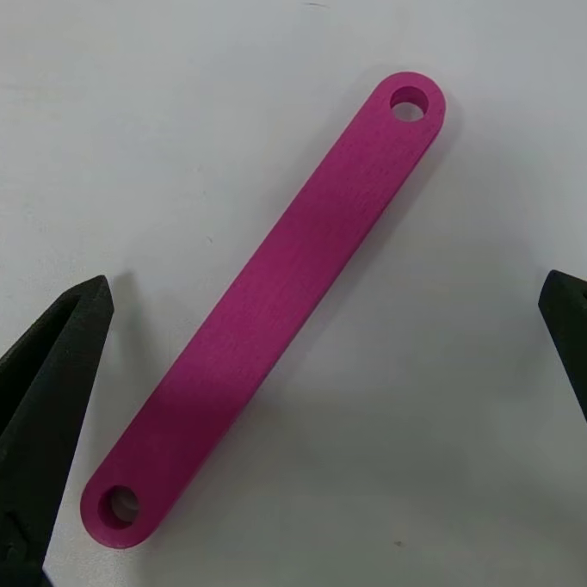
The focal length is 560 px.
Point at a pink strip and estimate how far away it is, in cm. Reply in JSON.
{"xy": [207, 386], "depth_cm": 12.2}
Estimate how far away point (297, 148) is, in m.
0.140
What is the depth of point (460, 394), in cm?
12.8
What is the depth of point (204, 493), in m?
0.127
